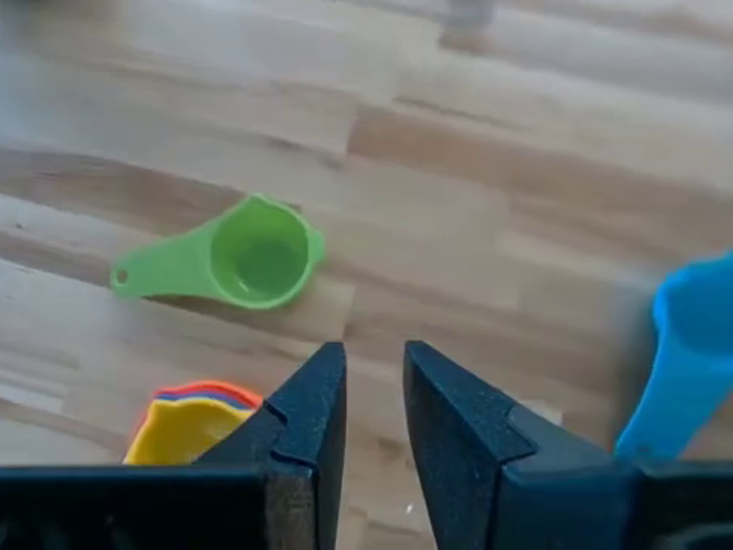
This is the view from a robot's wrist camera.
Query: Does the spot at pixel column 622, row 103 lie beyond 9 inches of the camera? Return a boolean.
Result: True
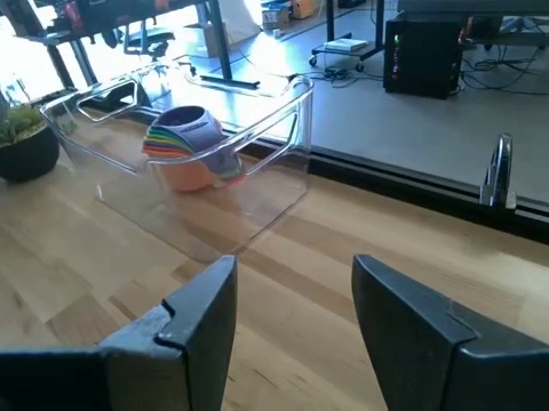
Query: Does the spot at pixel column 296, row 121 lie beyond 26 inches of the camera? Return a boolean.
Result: False
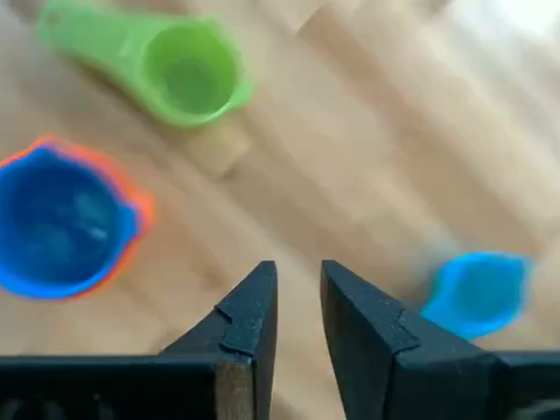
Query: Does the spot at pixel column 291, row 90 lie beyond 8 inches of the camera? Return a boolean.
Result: True
